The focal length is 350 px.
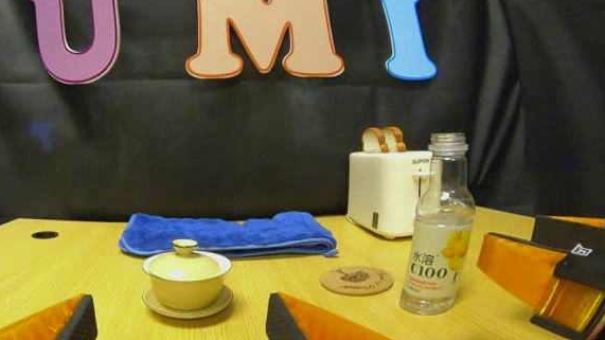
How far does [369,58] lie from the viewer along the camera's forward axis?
0.738 m

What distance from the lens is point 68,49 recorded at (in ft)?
1.739

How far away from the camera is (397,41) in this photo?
2.411 feet

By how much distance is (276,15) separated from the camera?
2.137ft

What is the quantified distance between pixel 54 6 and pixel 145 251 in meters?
0.621

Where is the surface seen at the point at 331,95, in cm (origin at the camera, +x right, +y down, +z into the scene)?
(6.8, -17.7, 72.1)

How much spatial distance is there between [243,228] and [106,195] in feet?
1.030

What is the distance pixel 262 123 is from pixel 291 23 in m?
0.253

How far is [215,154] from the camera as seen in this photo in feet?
2.199

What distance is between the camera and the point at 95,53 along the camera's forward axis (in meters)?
0.541

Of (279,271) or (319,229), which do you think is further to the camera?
(319,229)

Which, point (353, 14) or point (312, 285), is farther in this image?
point (353, 14)

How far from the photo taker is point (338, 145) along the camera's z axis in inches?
29.23

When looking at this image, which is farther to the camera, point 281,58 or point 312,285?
point 281,58

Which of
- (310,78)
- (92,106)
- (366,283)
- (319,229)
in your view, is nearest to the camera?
(366,283)

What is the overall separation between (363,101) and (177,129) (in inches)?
16.32

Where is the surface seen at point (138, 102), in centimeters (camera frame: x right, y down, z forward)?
(-32.2, -15.6, 60.6)

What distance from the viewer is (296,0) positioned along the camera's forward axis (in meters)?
0.663

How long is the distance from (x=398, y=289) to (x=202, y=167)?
1.543 ft

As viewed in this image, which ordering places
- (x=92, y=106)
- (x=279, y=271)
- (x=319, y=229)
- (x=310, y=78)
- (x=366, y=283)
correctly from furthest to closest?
(x=310, y=78) → (x=92, y=106) → (x=319, y=229) → (x=279, y=271) → (x=366, y=283)

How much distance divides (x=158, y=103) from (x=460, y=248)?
23.41 inches

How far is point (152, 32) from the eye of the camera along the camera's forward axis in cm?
58.8

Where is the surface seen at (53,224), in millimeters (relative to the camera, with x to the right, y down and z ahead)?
(-503, 139, 555)
